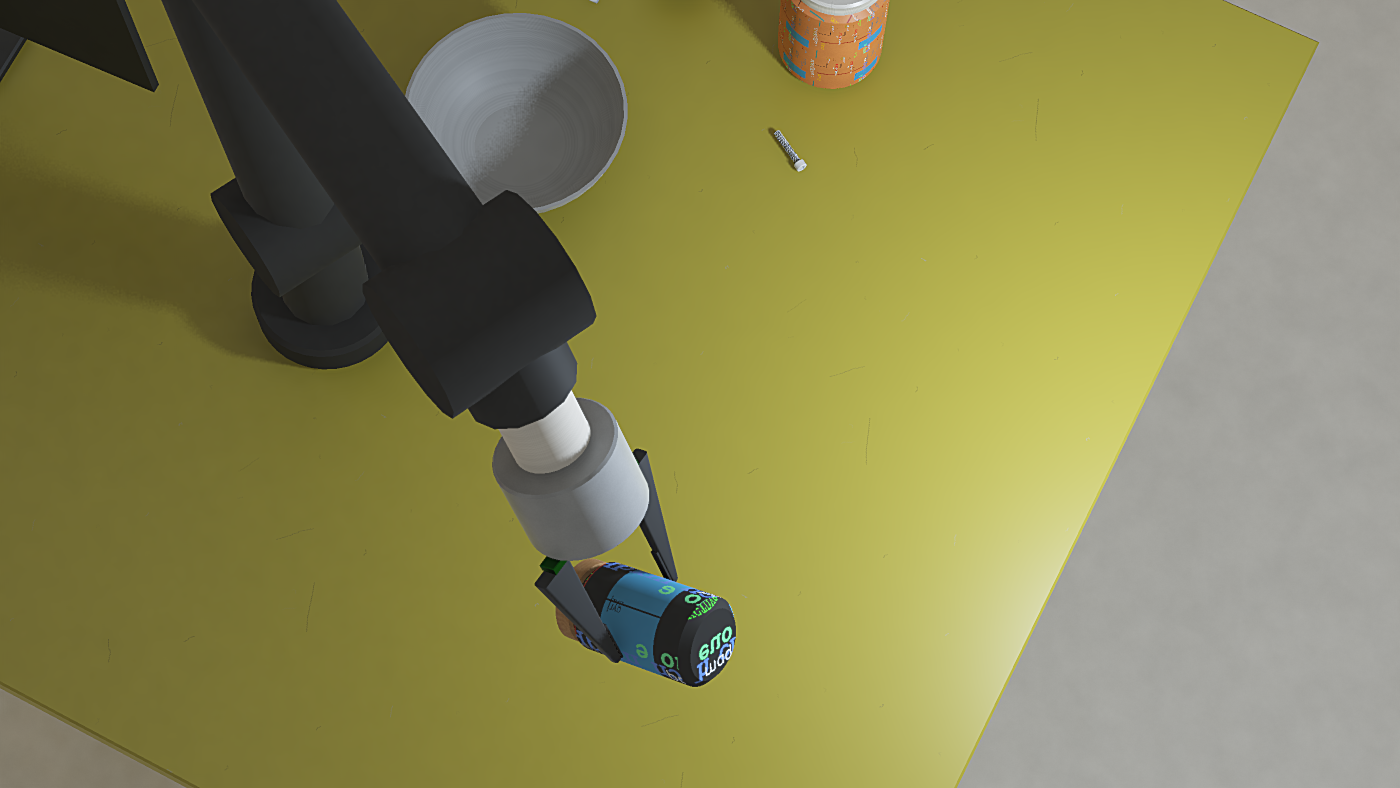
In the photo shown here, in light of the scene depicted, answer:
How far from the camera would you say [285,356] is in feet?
6.683

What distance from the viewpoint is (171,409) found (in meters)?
2.027

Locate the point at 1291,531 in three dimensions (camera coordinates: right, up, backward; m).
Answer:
(0.670, -0.156, -2.842)

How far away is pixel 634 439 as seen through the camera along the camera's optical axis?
2.021 metres

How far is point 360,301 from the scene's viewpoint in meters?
2.014

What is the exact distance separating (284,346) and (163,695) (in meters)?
0.293

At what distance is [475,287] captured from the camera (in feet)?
4.606

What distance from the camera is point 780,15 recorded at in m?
2.094

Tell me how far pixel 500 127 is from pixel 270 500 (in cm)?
37.4

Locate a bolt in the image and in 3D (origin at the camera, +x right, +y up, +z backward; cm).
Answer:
(790, 151), at (7.6, 20.4, -210.8)

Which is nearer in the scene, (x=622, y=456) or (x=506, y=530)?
(x=622, y=456)

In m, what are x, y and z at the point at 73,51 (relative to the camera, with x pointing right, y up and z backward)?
(-0.498, 0.272, -1.995)

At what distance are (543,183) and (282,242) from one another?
312mm

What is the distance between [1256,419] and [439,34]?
118.6 centimetres

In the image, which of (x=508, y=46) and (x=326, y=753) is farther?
(x=508, y=46)

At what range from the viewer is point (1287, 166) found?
3.007 m

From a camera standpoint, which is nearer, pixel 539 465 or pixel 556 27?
pixel 539 465

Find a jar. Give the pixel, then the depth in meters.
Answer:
(657, 622), 1.616 meters

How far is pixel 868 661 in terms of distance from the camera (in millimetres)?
1957
